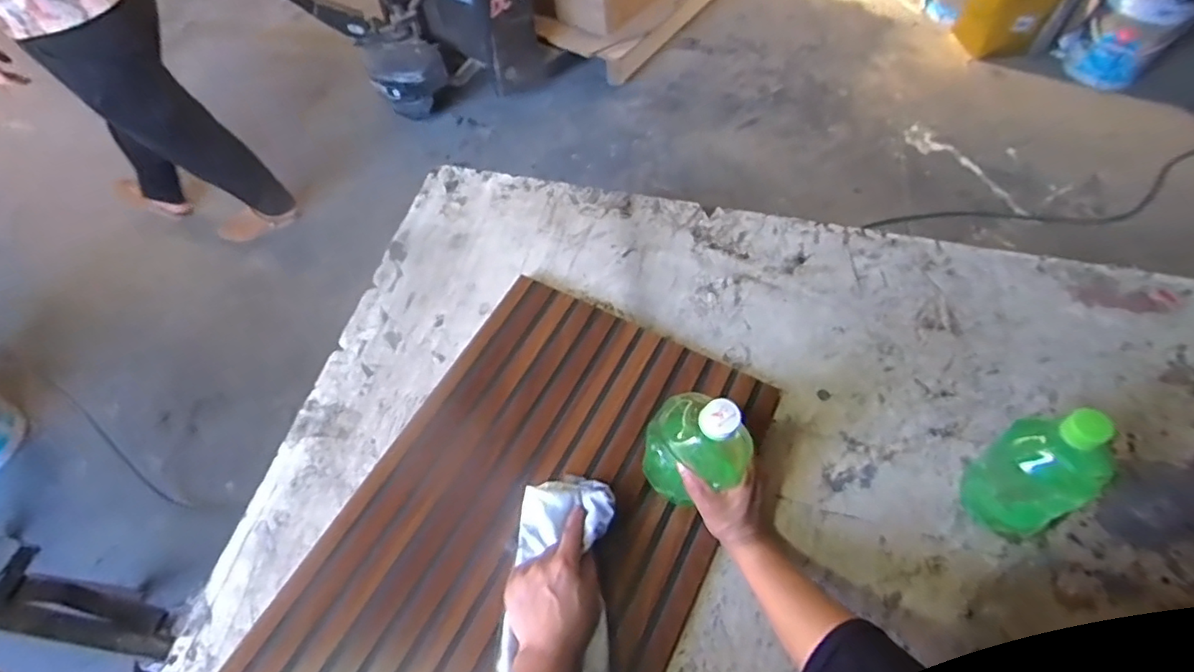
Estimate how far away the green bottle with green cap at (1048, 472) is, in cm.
54.9
